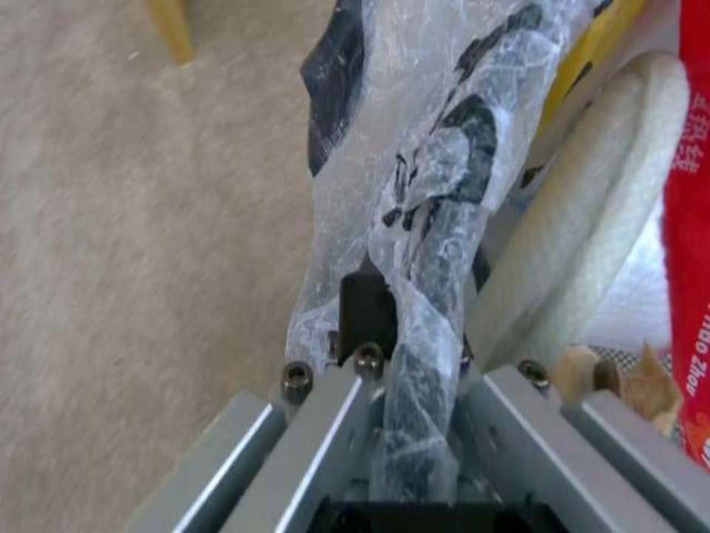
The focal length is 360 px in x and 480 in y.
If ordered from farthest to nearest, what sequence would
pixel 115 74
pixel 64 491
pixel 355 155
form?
pixel 115 74 > pixel 64 491 > pixel 355 155

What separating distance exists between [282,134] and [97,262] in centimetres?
26.3

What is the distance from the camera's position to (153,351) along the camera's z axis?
1.381ft

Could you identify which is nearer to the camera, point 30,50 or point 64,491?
point 64,491

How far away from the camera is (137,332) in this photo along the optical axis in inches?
16.80

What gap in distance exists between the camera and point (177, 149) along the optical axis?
0.48 m

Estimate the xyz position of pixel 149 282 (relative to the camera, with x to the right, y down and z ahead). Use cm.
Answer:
(-25.2, 1.2, 44.0)

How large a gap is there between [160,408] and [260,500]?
40.6cm

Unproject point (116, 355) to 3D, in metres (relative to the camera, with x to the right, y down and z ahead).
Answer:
(-0.281, 0.077, 0.422)

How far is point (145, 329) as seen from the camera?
427 millimetres

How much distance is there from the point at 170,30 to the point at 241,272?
25.8 centimetres

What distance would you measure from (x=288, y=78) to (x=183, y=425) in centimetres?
35.4

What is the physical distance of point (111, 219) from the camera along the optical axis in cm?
46.0

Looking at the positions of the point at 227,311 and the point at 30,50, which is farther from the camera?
the point at 30,50

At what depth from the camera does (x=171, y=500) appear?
66 millimetres

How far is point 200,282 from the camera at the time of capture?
436 millimetres

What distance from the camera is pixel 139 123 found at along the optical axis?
0.49 m
